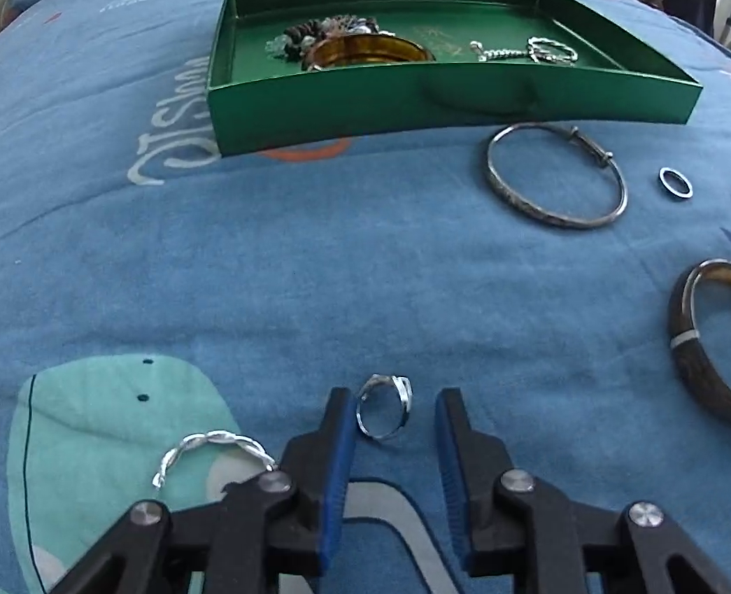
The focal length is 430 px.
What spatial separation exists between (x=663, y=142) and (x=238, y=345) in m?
0.253

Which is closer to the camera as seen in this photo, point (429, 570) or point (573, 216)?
point (429, 570)

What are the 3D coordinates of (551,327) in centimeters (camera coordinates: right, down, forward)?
(6.3, 1.0, 13.6)

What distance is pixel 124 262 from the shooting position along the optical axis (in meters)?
0.151

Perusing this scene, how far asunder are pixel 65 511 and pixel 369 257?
0.139 meters

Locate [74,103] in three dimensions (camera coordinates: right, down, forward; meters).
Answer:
(-0.215, -0.137, 0.236)

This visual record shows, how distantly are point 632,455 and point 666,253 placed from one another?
0.305 ft

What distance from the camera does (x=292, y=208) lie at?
0.539ft

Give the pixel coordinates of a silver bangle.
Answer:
(557,184)

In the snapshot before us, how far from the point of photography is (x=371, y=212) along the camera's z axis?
0.163 m

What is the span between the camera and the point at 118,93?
23.4 cm

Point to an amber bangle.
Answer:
(368,51)

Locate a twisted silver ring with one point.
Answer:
(214, 446)

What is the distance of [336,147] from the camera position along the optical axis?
0.184 m

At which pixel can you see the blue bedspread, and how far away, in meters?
[53,250], 0.155 meters

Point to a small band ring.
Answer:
(676, 182)

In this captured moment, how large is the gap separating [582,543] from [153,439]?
0.386ft

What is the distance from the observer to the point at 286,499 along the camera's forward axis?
0.075m

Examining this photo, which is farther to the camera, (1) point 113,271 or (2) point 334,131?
(2) point 334,131

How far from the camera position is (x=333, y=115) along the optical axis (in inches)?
7.00

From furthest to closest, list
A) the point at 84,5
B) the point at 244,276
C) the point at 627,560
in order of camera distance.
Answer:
the point at 84,5, the point at 244,276, the point at 627,560

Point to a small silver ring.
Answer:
[385, 408]

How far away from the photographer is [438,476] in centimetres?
11.3
